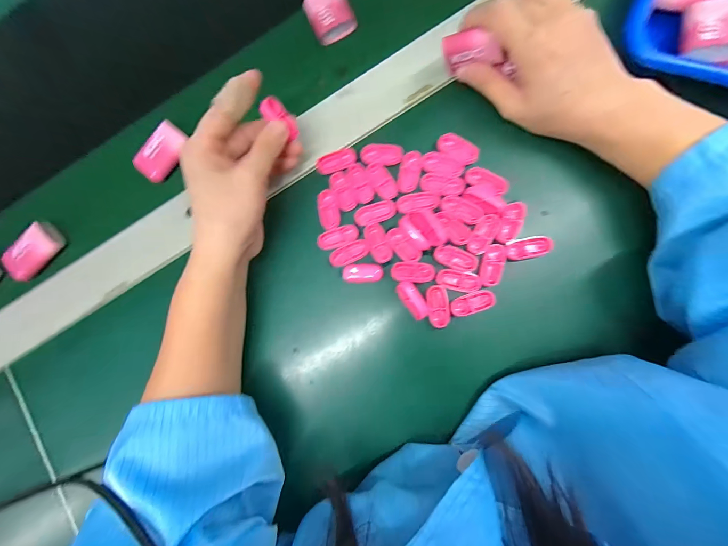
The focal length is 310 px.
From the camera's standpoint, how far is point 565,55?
0.201m

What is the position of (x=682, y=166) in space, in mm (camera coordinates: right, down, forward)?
(209, -70, 203)

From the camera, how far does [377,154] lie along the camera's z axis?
267mm

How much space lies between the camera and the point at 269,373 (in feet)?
0.922

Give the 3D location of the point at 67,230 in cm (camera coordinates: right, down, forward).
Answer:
(-29.9, -4.3, 31.1)

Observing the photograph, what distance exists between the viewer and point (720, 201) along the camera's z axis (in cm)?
19.3

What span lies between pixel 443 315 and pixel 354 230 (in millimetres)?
103

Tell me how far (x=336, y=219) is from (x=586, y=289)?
0.746 feet

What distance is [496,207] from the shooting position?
0.246 metres

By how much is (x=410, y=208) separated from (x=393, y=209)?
0.045 feet

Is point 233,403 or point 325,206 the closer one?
point 233,403

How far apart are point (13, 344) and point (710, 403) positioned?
0.611 meters

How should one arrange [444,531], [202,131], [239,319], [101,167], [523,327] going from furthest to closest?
[101,167], [523,327], [239,319], [202,131], [444,531]

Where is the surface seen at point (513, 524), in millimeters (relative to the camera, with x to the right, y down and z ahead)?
(86, 145, 179)

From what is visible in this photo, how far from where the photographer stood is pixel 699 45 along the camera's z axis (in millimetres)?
224

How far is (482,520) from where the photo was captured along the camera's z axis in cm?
16.7

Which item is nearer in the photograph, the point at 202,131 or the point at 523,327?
the point at 202,131

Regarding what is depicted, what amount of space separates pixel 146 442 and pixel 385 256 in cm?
20.8

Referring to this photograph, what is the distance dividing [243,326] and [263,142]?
0.144m

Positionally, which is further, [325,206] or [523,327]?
[523,327]

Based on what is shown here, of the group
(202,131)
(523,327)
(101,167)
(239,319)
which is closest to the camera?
(202,131)

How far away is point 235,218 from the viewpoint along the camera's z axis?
0.212 meters

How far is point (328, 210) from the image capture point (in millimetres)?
266
